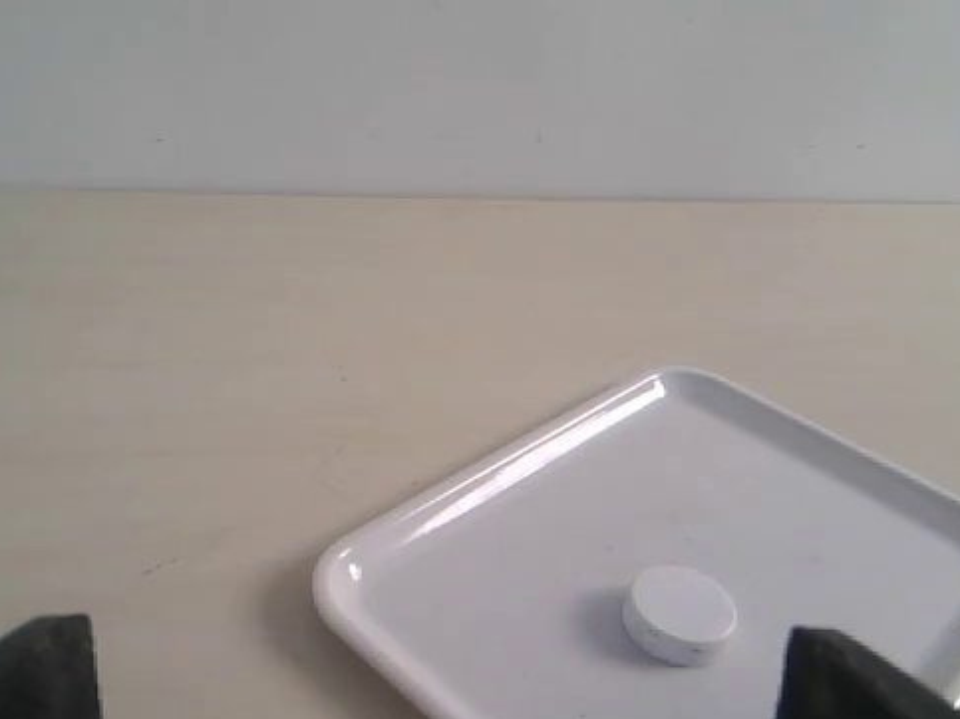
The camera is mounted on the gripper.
<question>Would you mind estimating how wide the white bottle cap located at [678, 614] is, in inches?</question>
<answer>1.5</answer>
<question>distance from camera to the white bottle cap located at [678, 614], in inches?</question>
<answer>14.1</answer>
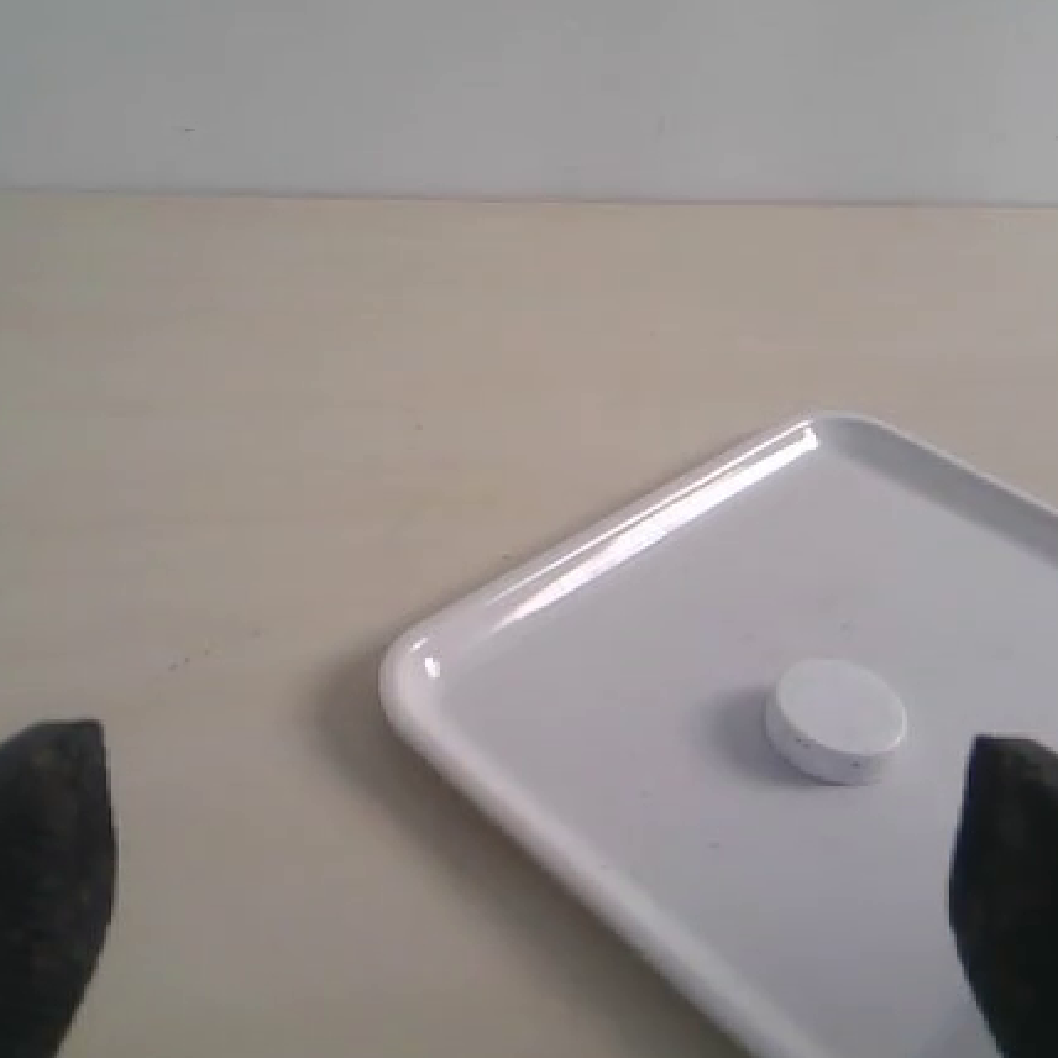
<question>distance from camera to the white bottle cap located at [834, 720], in inches?</question>
<answer>14.1</answer>
